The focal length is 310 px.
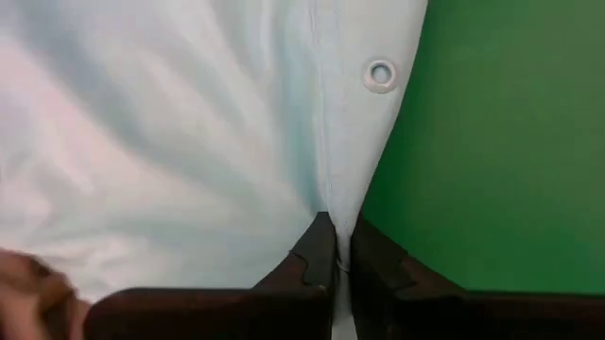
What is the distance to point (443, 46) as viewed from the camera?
0.420ft

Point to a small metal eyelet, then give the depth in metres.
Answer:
(380, 75), 0.107 metres

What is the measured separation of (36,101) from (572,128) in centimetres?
25.6

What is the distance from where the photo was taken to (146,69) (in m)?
0.155

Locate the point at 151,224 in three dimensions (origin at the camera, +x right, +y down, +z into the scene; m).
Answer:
(-0.079, 0.026, 0.158)

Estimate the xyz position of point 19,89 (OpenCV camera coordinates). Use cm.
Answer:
(-16.0, -4.7, 17.0)

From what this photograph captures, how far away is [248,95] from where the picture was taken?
0.453 ft

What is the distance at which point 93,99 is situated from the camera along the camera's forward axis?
0.164m

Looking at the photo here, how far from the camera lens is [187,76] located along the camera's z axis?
148 millimetres

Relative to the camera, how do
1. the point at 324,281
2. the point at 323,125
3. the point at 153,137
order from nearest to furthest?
the point at 324,281, the point at 323,125, the point at 153,137

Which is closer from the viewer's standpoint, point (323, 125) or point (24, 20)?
point (323, 125)

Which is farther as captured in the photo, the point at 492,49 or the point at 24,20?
the point at 24,20

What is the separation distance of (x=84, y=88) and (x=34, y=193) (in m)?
0.068

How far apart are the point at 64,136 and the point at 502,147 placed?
0.216 m

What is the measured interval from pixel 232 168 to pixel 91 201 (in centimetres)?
8.8

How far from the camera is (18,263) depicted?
0.597 feet

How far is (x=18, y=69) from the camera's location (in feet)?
0.555

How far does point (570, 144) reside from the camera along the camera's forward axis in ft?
0.360
